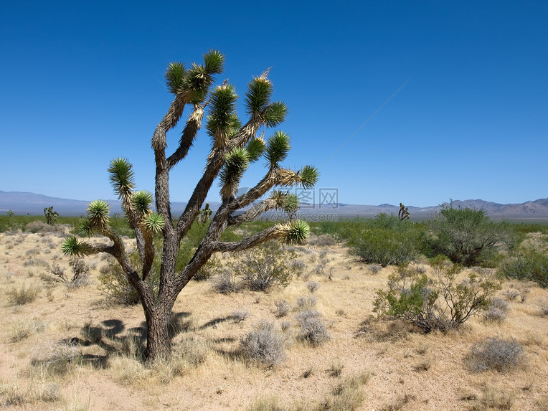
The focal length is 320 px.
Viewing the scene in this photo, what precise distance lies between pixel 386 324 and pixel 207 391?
425 cm

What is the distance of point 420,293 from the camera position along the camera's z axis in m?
7.18

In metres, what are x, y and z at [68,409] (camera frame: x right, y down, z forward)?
(-2.61, 2.59, 4.10)

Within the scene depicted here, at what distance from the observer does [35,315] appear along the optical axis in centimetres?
858

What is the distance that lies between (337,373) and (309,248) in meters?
18.3

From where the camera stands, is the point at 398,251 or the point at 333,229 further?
the point at 333,229

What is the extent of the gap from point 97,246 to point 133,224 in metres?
0.87

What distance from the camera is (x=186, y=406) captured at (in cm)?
465

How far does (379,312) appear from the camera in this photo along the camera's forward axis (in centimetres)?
792

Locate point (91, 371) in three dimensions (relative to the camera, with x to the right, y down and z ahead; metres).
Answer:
(-3.22, 2.94, 5.69)

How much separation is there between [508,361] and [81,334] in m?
8.49

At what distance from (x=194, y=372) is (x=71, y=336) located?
3562 millimetres

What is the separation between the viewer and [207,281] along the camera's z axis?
11.9 m

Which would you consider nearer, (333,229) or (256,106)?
(256,106)

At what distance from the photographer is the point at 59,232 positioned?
104ft

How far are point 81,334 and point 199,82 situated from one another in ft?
20.4

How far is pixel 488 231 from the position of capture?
51.9ft

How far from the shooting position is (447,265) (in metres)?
15.1

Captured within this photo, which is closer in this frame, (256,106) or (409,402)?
(409,402)

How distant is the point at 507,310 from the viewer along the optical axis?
7778mm

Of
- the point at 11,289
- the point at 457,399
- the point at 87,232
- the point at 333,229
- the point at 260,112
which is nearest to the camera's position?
the point at 457,399

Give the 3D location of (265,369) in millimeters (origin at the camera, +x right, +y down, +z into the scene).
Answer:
(-156, 2910, 5625)

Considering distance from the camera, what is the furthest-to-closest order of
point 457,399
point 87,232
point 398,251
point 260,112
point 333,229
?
point 333,229, point 398,251, point 260,112, point 87,232, point 457,399
